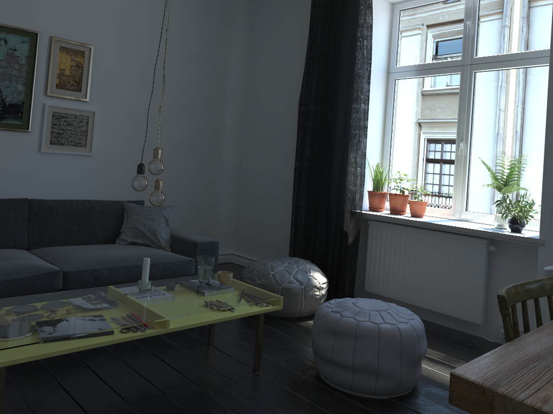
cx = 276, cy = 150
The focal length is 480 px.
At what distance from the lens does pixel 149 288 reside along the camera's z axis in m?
2.46

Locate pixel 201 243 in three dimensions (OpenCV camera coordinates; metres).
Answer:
(-0.57, 0.71, 3.62)

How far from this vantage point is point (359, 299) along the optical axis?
2.71 meters

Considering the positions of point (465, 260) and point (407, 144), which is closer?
point (465, 260)

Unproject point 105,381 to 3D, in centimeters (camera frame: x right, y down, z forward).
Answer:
(-82, 112, 229)

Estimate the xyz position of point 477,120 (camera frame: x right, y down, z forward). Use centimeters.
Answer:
(165, -25, 389)

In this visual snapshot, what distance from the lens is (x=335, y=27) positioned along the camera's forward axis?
14.0 ft

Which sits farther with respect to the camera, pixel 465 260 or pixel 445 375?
pixel 465 260

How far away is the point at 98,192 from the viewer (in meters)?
4.24

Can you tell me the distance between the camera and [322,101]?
4.30 metres

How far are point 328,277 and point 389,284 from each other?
51 cm

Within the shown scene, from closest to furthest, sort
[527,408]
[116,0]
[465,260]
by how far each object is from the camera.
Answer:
1. [527,408]
2. [465,260]
3. [116,0]

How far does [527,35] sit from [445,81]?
718mm

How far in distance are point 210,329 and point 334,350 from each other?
0.83 meters

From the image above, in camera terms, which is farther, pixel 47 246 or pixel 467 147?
pixel 467 147

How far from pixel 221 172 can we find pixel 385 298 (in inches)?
85.5

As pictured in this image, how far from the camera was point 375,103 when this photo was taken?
4432mm

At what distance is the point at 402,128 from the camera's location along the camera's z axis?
4402mm

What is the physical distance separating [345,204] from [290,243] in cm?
75

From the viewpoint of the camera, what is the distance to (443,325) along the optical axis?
3.57 metres

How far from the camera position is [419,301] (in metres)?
3.64

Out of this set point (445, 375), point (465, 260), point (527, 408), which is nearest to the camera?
point (527, 408)

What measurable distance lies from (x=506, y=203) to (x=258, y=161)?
2544mm
